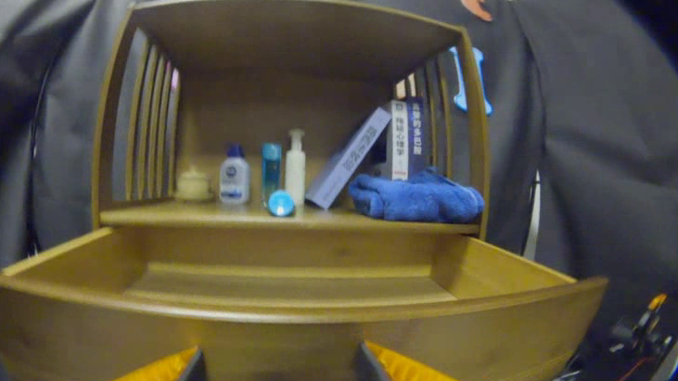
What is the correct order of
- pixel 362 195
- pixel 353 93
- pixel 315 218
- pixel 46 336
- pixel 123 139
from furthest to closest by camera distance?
pixel 353 93, pixel 123 139, pixel 362 195, pixel 315 218, pixel 46 336

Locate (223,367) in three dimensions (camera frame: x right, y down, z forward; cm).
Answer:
(-5.4, 10.0, 11.9)

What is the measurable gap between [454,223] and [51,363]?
486 mm

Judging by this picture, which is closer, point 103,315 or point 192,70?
point 103,315

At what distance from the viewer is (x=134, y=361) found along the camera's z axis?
0.11 m

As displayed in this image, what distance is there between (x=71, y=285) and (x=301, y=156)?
531mm

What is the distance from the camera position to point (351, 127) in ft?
2.48

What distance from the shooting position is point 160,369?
0.292 feet

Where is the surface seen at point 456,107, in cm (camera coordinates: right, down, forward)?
(38.3, -31.4, 89.5)

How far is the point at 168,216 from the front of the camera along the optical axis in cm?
34.9

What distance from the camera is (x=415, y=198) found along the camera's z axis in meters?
0.40

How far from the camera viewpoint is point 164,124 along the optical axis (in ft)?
1.83

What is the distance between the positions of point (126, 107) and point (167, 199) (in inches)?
12.20

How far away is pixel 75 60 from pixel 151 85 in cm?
40.9

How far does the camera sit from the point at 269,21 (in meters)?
0.45

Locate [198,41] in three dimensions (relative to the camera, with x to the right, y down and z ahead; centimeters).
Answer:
(-25.3, -35.4, 48.7)

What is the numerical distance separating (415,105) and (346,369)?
0.58 m

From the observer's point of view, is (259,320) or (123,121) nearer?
(259,320)

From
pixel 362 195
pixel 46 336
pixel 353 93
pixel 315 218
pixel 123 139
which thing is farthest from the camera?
pixel 353 93

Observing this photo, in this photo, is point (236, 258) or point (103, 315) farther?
point (236, 258)

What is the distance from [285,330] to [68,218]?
29.14 inches

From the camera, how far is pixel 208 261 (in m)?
0.43

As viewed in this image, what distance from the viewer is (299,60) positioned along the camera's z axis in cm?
63.8
